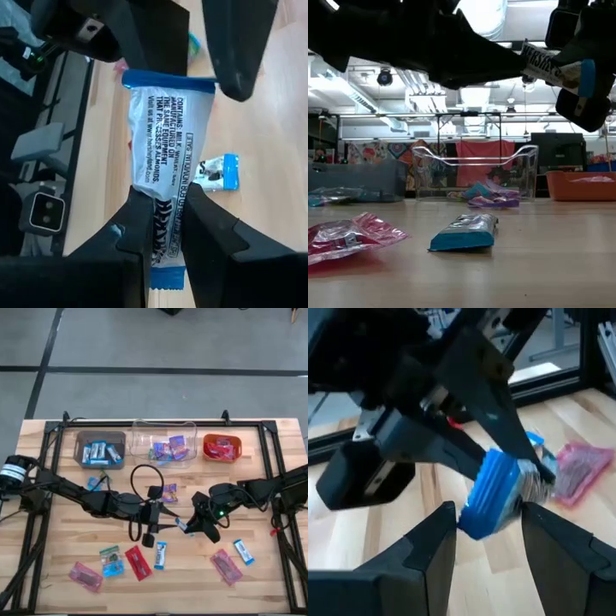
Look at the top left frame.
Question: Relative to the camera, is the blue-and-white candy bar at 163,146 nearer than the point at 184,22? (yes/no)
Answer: Yes.

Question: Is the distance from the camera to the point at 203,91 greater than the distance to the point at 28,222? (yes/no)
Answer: No.

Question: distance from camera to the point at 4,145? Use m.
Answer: 2.112

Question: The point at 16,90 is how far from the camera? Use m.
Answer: 2.348

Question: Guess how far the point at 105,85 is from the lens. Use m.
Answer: 0.452

